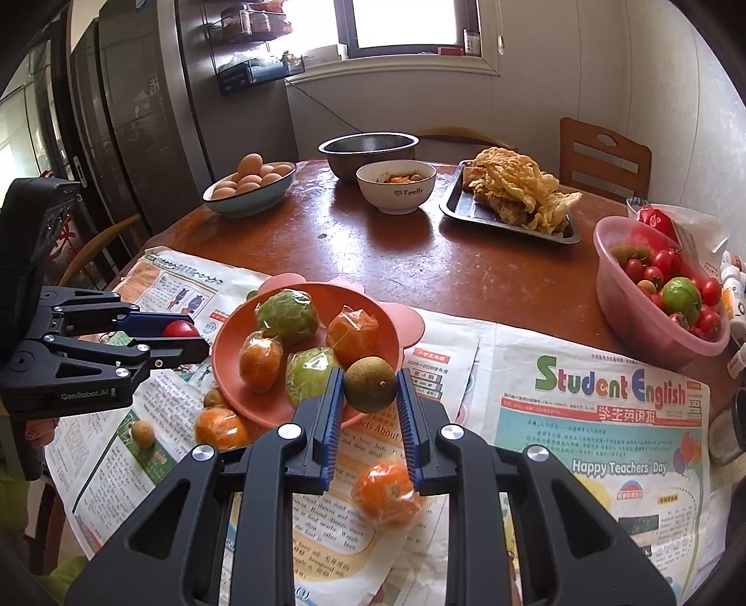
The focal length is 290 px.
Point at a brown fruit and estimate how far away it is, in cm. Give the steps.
Pixel: (371, 383)
Endpoints: (370, 356), (370, 414)
Apparent size = 414 - 356 = 58 px
Physical size ≈ 2.4 cm
Depth = focal length · physical size / apparent size = 290 · 2.4 / 58 = 12.0 cm
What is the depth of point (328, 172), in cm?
56.9
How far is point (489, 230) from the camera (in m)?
0.35
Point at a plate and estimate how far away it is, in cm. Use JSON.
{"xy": [224, 354], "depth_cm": 21.4}
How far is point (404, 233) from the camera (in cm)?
35.8
